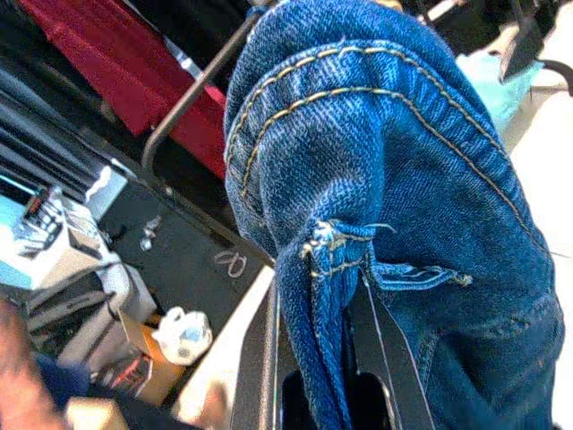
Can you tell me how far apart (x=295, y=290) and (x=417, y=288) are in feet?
0.170

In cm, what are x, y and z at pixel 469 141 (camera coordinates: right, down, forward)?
(4.2, -1.7, 8.5)

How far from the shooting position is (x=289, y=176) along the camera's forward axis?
7.5cm

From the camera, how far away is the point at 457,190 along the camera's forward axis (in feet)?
0.301

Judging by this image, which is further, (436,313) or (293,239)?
(436,313)

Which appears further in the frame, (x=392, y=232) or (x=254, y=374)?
(x=392, y=232)

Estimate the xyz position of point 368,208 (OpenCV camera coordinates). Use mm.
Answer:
(15, -1, 70)

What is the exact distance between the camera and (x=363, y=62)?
7.0 cm

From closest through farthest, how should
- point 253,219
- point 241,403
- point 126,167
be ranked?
point 241,403
point 253,219
point 126,167

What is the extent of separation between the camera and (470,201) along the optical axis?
94mm

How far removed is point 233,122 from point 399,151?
0.039 meters

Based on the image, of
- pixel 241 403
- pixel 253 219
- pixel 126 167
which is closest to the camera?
pixel 241 403

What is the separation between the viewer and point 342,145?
0.069 m

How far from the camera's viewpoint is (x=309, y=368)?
0.063 metres

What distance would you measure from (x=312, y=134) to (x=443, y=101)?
0.032 metres

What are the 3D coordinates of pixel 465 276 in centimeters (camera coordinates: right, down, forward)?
(5.4, 1.9, 11.0)

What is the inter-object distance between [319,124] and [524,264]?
85 mm

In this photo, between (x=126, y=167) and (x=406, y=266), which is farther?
(x=126, y=167)

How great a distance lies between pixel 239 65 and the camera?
82 mm

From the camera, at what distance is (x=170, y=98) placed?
0.804 metres

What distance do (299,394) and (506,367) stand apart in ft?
0.376

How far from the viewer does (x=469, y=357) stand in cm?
13.4
